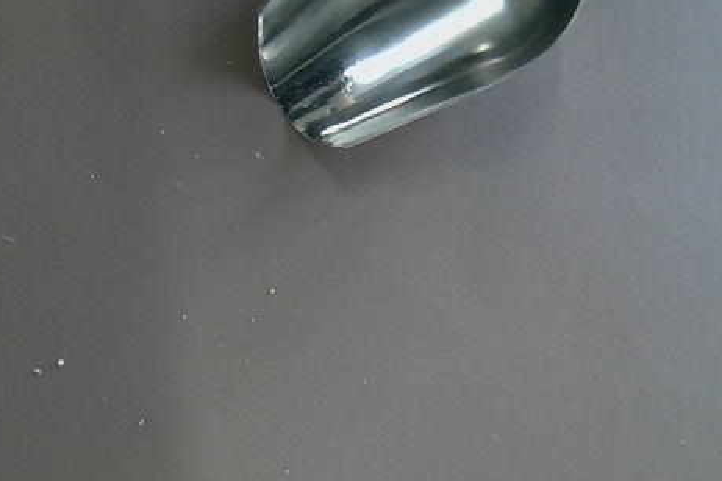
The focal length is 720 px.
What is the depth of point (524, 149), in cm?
34.6
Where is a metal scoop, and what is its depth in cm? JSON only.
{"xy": [371, 44], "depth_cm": 31.3}
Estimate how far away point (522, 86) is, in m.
0.343
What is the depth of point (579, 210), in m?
0.351
